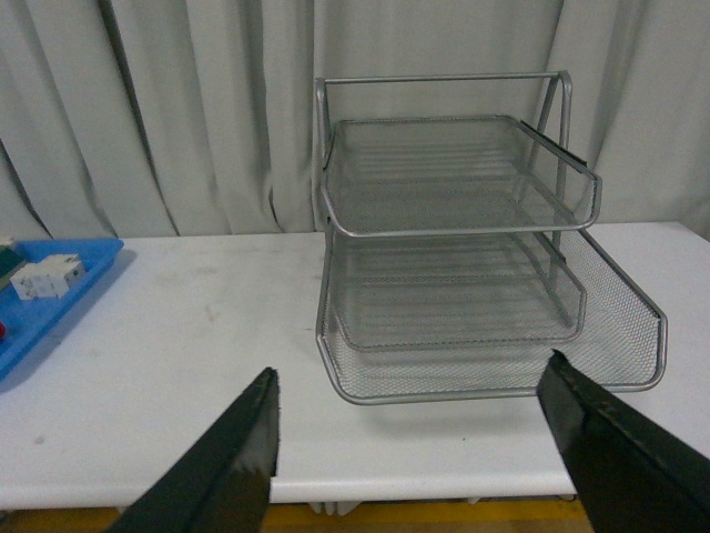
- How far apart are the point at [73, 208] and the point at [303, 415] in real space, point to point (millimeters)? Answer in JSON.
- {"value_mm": 571}
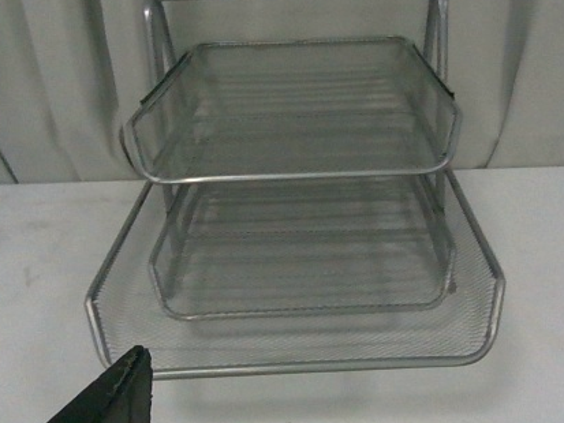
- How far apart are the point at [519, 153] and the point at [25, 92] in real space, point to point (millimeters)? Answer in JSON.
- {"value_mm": 655}
